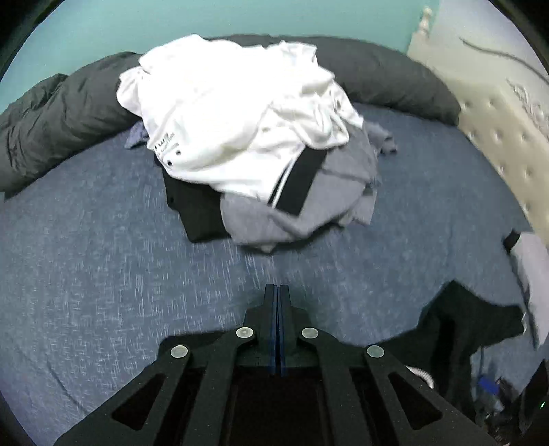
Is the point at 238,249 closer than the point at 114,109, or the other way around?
the point at 238,249

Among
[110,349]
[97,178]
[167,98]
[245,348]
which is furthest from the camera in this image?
[97,178]

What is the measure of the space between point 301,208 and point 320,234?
0.094 m

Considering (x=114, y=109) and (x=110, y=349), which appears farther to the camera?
(x=114, y=109)

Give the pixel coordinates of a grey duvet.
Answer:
(51,124)

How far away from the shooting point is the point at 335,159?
0.841 feet

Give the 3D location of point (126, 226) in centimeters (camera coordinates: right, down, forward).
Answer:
(-21.1, -1.1, 24.7)

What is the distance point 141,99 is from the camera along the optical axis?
279 mm

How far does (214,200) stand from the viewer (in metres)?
0.246

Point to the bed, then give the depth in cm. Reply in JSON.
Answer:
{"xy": [103, 274], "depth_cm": 20.7}

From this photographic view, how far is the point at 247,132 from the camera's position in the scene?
0.211 metres

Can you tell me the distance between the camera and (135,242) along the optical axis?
0.780 ft

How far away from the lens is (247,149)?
21.8 centimetres

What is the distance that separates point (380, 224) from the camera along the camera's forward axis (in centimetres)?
30.9

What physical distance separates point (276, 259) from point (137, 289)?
178 mm

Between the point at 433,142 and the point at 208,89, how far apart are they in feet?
2.209

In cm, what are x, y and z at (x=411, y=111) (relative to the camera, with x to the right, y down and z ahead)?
(48.9, -43.8, 54.7)

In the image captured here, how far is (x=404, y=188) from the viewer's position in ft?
1.198

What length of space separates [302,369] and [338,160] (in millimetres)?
252
